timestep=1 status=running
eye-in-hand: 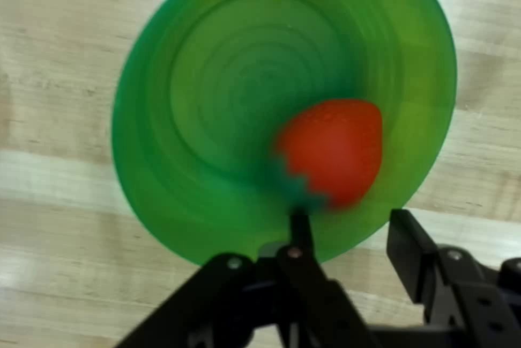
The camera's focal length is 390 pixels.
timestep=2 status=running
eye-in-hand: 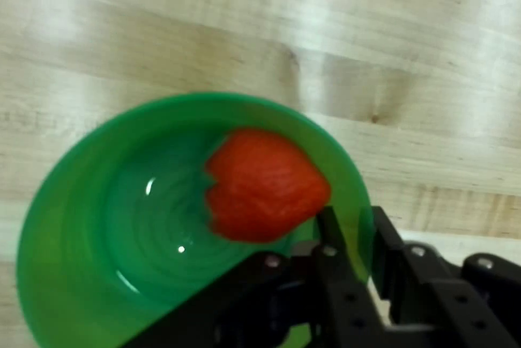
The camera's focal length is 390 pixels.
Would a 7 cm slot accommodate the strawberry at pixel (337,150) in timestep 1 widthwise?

yes

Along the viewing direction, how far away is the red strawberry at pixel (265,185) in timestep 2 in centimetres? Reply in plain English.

The red strawberry at pixel (265,185) in timestep 2 lies at roughly 14.1 cm from the camera.

